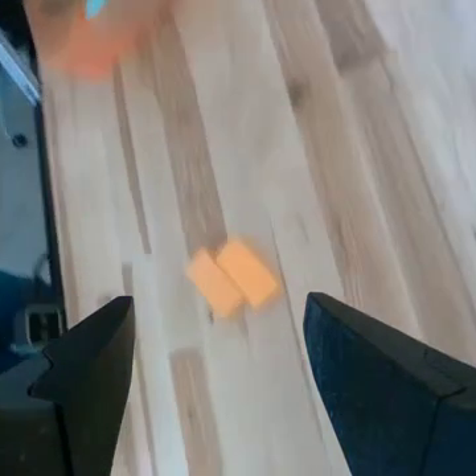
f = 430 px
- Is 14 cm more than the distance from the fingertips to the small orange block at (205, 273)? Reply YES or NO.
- NO
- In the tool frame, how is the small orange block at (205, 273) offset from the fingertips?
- 1.2 cm to the right, 10.7 cm down, 25.7 cm forward
